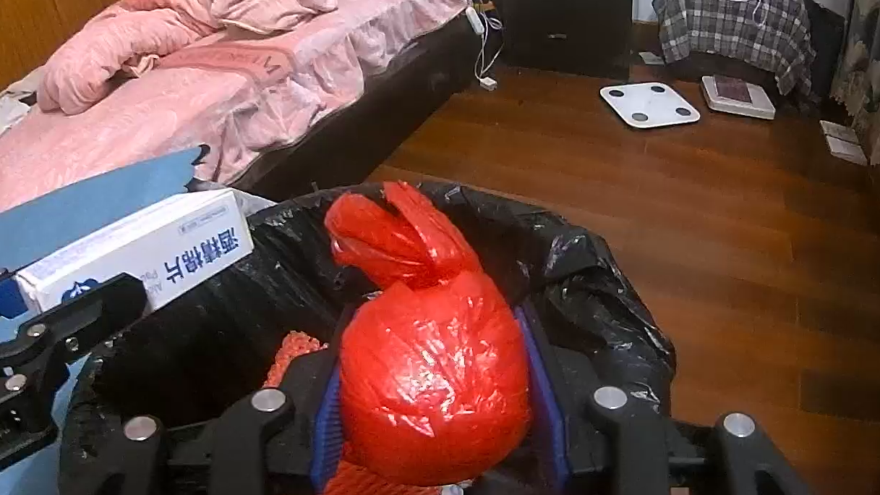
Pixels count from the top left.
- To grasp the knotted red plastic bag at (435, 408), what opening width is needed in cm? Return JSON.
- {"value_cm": 4.0}
